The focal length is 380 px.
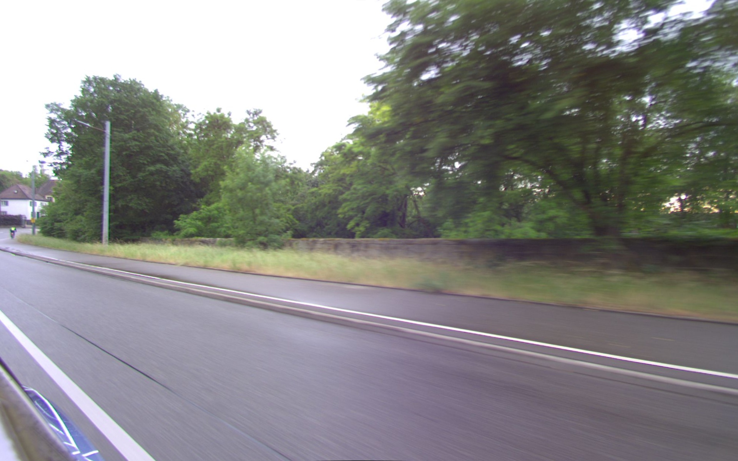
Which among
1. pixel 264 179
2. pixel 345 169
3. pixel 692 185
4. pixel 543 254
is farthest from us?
pixel 345 169

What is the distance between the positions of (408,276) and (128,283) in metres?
9.20

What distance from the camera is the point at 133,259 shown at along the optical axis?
69.0 ft

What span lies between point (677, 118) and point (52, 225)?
64951 millimetres

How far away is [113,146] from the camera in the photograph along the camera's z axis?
3062 centimetres

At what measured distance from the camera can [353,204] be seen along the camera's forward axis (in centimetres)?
2738

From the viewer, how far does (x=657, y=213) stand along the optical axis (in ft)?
34.9

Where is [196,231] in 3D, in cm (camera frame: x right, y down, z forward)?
(-1234, 15, 2841)

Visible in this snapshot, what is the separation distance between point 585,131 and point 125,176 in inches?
1578

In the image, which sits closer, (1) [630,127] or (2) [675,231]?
(1) [630,127]

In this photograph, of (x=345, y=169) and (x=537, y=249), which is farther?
(x=345, y=169)

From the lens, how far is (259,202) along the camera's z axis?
67.2 ft

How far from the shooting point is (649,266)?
1010 centimetres

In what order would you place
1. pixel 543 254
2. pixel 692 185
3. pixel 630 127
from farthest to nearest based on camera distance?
1. pixel 543 254
2. pixel 692 185
3. pixel 630 127

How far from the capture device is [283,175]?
103ft

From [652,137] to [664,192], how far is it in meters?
1.47

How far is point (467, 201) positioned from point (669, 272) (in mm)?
5125

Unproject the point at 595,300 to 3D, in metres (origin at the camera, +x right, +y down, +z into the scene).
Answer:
(4.14, 1.24, 6.84)

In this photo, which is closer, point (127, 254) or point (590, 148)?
point (590, 148)

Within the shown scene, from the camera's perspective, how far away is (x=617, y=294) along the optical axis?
274 inches

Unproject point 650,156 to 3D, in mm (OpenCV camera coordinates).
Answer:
(7642, -1875, 10222)

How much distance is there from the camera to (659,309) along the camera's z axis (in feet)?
19.6

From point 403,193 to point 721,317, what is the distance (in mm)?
21394
